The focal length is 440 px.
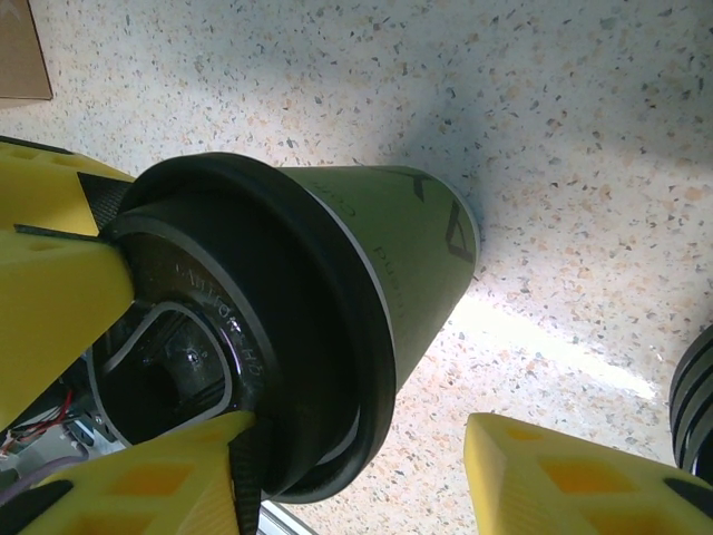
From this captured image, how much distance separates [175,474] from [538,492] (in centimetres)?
5.5

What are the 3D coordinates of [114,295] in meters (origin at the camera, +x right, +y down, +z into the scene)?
(-0.054, 0.005, 0.097)

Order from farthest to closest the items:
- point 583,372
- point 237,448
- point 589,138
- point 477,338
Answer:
1. point 477,338
2. point 583,372
3. point 589,138
4. point 237,448

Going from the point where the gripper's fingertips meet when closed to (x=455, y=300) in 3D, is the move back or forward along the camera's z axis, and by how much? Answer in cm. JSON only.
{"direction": "forward", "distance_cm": 5.3}

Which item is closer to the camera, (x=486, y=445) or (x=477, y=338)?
(x=486, y=445)

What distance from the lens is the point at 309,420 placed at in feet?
0.286

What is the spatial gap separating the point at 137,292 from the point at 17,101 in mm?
319

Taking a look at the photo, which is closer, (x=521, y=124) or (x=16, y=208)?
(x=16, y=208)

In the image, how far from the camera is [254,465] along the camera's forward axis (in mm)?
82

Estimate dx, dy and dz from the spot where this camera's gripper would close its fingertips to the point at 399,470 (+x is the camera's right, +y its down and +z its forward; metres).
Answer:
(0.021, 0.075, 0.146)

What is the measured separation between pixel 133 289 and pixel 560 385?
15.9 cm

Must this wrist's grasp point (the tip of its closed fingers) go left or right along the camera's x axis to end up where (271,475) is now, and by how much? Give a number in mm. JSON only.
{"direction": "left", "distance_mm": 20}

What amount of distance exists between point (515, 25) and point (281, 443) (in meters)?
0.149

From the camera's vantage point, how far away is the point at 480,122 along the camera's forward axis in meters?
0.162

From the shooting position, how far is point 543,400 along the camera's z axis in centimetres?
18.2

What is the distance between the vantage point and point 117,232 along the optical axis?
0.333 ft

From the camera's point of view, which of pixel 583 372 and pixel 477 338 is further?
pixel 477 338

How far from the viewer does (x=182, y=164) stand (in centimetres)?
9.9

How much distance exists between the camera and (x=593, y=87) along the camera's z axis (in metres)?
0.140

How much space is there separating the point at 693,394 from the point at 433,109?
0.126 metres

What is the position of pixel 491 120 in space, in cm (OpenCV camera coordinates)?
(4.9, -5.6, 16.0)

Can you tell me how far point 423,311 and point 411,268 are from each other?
1.2cm

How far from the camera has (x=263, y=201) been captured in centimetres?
8.7

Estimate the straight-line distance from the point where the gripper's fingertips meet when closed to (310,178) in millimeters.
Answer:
58

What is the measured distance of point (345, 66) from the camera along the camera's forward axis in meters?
0.186

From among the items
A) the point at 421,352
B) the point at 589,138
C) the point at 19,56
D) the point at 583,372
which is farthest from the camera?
the point at 19,56

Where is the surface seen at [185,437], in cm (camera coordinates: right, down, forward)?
(-3.1, 3.0, 7.8)
